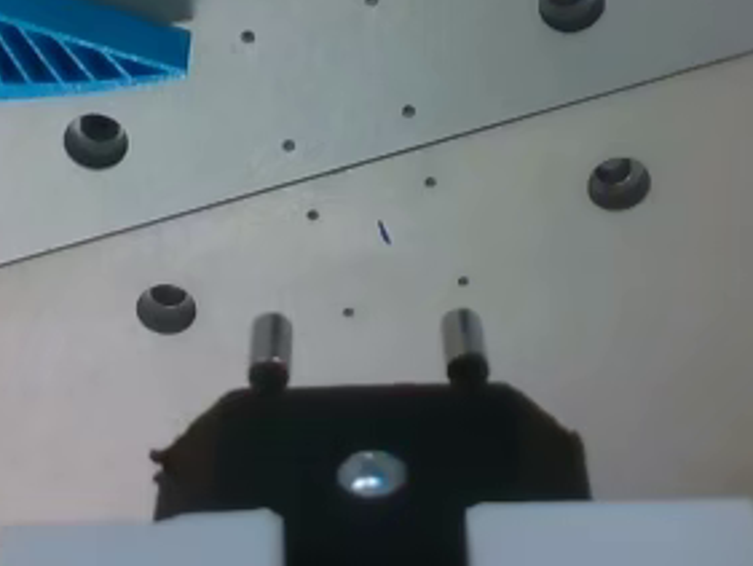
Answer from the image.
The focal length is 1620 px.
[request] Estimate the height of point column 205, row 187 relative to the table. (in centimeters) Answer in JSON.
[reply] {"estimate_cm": 0.0}
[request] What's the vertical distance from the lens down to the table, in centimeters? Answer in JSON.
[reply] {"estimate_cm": 41.1}
